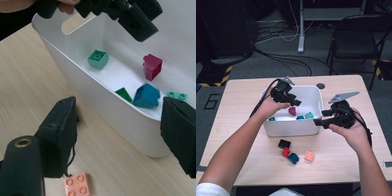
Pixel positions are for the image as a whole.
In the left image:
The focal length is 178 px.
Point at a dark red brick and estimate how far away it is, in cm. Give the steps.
Pixel: (152, 66)
Endpoints: (152, 55), (152, 79)
Size in pixels = 79 - 55 = 24 px
Actual size ≈ 4.5 cm
Distance from the camera = focal length · actual size / size in pixels = 178 · 4.5 / 24 = 33.4 cm
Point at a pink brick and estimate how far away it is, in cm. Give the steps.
Pixel: (77, 185)
Endpoints: (64, 187), (88, 183)
Size in pixels = √((88 - 64)² + (187 - 183)²) = 24 px
Actual size ≈ 3.4 cm
Distance from the camera = focal length · actual size / size in pixels = 178 · 3.4 / 24 = 25.2 cm
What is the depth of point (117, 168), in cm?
26.7
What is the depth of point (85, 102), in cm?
33.8
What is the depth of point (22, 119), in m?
0.341
